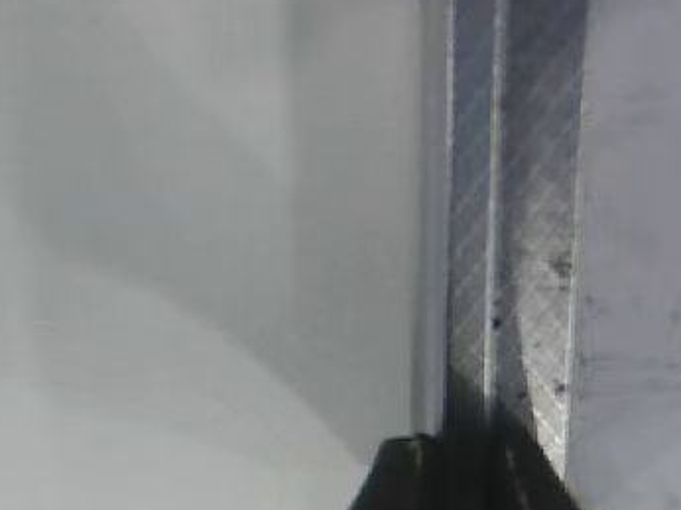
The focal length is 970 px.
How much distance separates the camera from pixel [372, 199], in inches?
4.3 inches.
quick q: pixel [611, 83] under 7 inches from the cam?
Yes.
If you measured straight from pixel [18, 164] to pixel [372, 199] with a ruler, what would you get, in inches?
1.5 inches.
